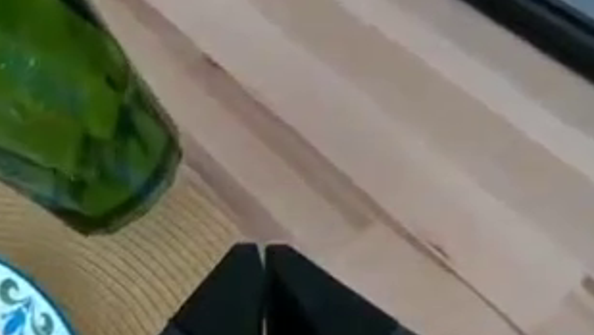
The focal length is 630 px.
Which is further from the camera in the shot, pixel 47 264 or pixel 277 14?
pixel 277 14

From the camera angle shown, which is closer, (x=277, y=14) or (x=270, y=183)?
(x=270, y=183)

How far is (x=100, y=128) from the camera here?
214 mm

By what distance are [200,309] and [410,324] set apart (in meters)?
0.230

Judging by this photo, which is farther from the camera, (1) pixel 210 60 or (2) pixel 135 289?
(1) pixel 210 60

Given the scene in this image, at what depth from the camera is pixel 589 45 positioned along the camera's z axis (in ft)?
1.198

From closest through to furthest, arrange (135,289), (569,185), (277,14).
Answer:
(135,289), (569,185), (277,14)

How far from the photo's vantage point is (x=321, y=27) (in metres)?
0.385

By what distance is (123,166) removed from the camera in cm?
22.5

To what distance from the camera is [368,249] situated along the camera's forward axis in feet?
1.017

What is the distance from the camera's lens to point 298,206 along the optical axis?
1.052 ft

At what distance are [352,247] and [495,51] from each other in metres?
0.152

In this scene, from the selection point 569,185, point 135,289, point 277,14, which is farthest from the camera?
point 277,14

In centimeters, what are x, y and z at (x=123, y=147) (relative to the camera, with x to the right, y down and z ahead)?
(-6.4, -0.7, 22.3)

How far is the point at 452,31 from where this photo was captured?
386mm

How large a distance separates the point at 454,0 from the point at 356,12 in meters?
0.060

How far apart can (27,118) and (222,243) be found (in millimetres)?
132

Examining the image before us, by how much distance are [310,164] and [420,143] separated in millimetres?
60

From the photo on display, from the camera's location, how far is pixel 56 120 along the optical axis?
201mm

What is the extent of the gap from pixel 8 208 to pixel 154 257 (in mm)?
84

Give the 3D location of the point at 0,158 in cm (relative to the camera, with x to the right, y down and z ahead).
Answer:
(-10.0, -0.3, 20.0)

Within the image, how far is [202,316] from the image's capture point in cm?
7.5

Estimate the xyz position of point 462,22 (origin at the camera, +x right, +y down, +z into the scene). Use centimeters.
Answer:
(9.6, -8.6, 38.9)
